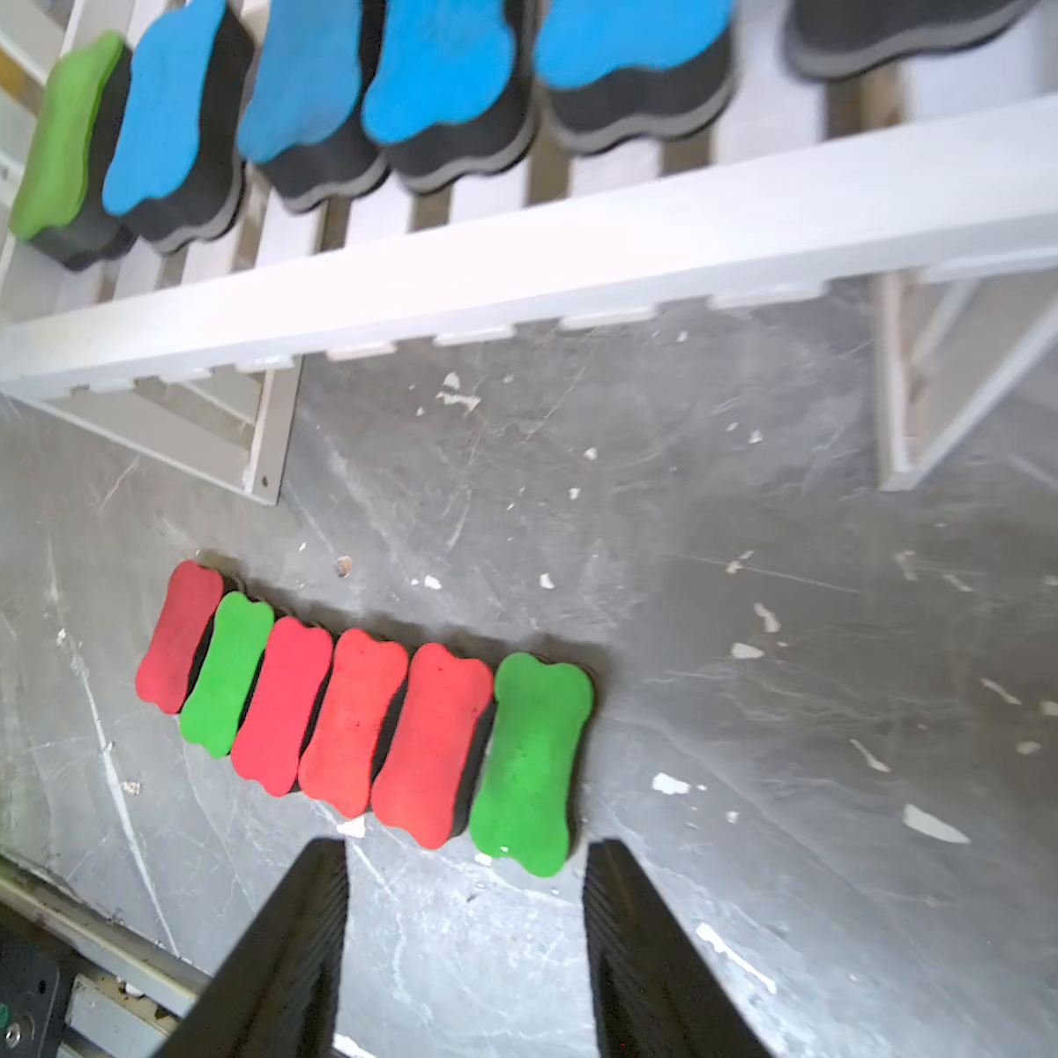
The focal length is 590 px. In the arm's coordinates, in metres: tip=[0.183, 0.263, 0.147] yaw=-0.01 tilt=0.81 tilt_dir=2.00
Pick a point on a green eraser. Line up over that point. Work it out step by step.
Green eraser: pixel (531, 758)
Spot straight below the gripper: (616, 770)
Error right in the picture ≈ -0.027 m
Error up in the picture ≈ 0.005 m
Picture right, in the arm's axes = (cos(yaw), sin(yaw)) = (cos(-0.01), sin(-0.01)) = (1.000, -0.010)
Picture up, in the arm's axes = (-sin(yaw), cos(yaw)) = (0.010, 1.000)
Move = error right · picture right + error up · picture up = -0.027 · (1.000, -0.010) + 0.005 · (0.010, 1.000) = (-0.027, 0.005) m
Goal = tip + move = (0.183, 0.263) + (-0.027, 0.005) = (0.156, 0.268) m
Distance to move = √((-0.027)² + 0.005²) = 0.027 m
Already lined up (within 0.02 m)? 0.027 ≥ 0.02, so no
